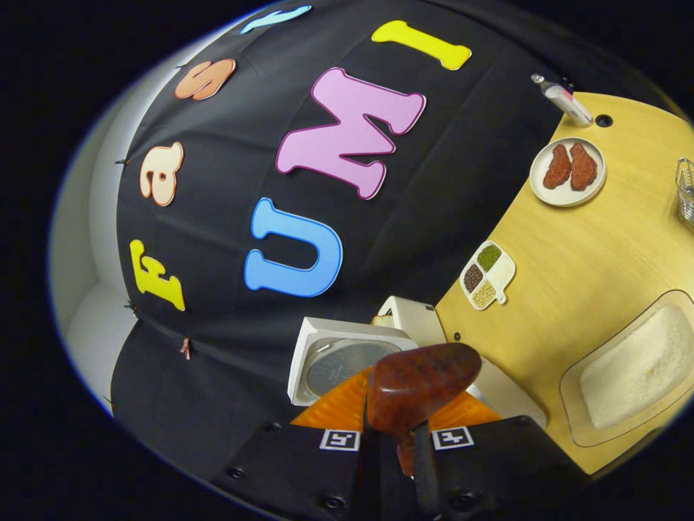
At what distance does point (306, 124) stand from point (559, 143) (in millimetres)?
633

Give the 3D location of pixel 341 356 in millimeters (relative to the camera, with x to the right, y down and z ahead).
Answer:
(-15, 183, 363)

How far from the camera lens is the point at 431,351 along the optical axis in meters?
0.08

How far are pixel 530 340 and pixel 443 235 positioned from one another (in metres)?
0.42

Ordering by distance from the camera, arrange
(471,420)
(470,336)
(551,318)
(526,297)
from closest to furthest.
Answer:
(471,420) → (551,318) → (526,297) → (470,336)

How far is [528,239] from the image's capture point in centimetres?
40.2

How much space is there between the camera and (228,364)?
40.63 inches

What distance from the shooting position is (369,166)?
553mm

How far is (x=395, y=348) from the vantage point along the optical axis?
1.255 ft

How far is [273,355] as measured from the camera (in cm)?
95.6

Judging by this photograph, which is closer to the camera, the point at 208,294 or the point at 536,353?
the point at 536,353

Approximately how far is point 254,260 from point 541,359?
0.81m

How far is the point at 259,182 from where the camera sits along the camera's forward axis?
58.6 centimetres

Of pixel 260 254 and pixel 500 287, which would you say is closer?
pixel 500 287

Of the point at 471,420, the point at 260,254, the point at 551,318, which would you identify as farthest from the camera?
the point at 260,254

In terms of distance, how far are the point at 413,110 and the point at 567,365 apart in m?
0.72

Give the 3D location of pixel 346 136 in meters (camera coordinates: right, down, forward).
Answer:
(-0.017, -0.356, 0.514)

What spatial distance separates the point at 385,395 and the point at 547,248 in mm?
484

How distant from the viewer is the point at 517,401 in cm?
21.8

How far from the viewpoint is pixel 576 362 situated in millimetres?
195

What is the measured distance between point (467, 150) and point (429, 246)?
1.119ft

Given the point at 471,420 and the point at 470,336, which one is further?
the point at 470,336

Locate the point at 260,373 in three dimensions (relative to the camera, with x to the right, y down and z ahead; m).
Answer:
(-0.493, 0.664, 1.040)
